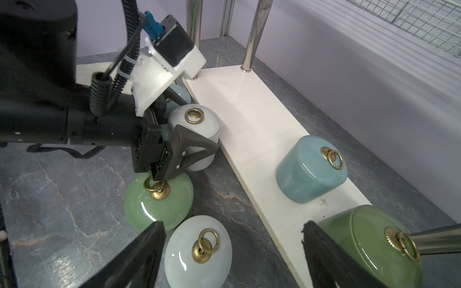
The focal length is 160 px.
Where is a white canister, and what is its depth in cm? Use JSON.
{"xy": [194, 116], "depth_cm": 22.2}
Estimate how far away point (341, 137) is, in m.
0.495
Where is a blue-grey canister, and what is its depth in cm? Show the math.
Pixel: (311, 172)
Opposite edges: (278, 186), (338, 151)
Apparent size = √((338 − 278)² + (186 − 151)²) = 69 px
Real size ≈ 9.7 cm
Distance from the camera = focal length × real size ÷ apparent size = 160 × 9.7 ÷ 69 = 22.5 cm
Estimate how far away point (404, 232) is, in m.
0.170
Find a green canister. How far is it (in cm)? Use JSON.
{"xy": [364, 230], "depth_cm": 17.5}
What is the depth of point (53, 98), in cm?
12.9
